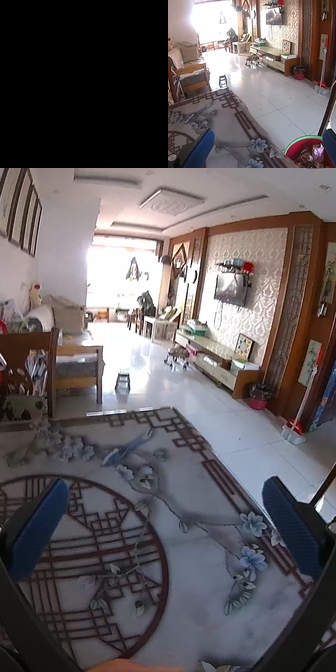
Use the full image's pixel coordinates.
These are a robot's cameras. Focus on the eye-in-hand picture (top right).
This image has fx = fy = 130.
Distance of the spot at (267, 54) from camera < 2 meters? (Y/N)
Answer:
N
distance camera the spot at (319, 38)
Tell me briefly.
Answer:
2.13 meters from the camera.
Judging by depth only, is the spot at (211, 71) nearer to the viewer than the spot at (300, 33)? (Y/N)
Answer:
N
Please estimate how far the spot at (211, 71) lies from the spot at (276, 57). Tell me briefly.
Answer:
Around 1.73 meters.
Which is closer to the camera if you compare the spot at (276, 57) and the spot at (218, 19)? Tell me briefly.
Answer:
The spot at (276, 57), I think.
